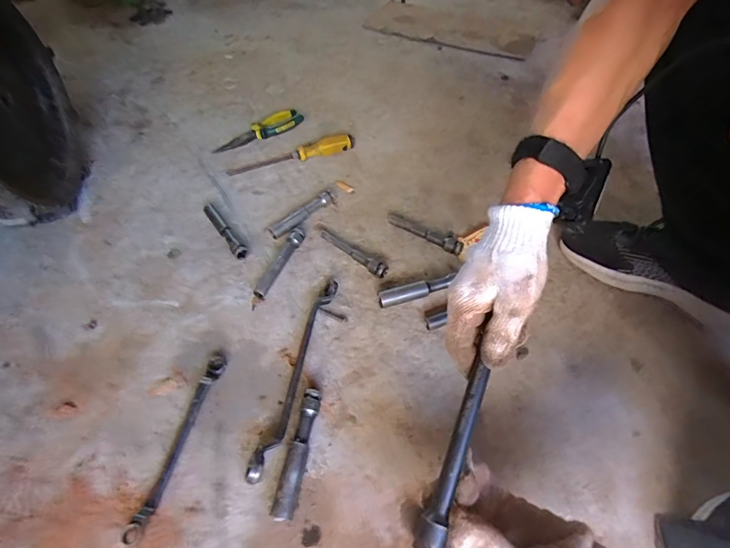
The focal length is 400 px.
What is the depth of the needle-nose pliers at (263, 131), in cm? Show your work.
Edge pixels: (213, 150), (304, 117)
Physical size across the line of sight: about 19.5 cm
Size in the image = sqrt((304 - 213)^2 + (150 - 117)^2) = 97 px
Distance from the camera = focal length * physical size / size in the image = 400 * 19.5 / 97 = 80.4 cm
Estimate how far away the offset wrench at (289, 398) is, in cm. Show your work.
Edge pixels: (337, 281), (245, 481)
Physical size across the line of sight: about 26.8 cm
Size in the image = sqrt((337 - 245)^2 + (481 - 281)^2) = 220 px
Distance from the camera = focal length * physical size / size in the image = 400 * 26.8 / 220 = 48.7 cm
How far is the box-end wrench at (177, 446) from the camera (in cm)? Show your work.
Edge pixels: (224, 351), (127, 545)
Physical size across the line of sight: about 23.8 cm
Size in the image = sqrt((224 - 127)^2 + (545 - 351)^2) = 217 px
Distance from the camera = focal length * physical size / size in the image = 400 * 23.8 / 217 = 43.9 cm
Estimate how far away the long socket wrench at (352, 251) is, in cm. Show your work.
Edge pixels: (318, 224), (386, 274)
Physical size across the line of sight: about 13.0 cm
Size in the image = sqrt((386 - 318)^2 + (274 - 224)^2) = 84 px
Distance from the camera = focal length * physical size / size in the image = 400 * 13.0 / 84 = 61.9 cm
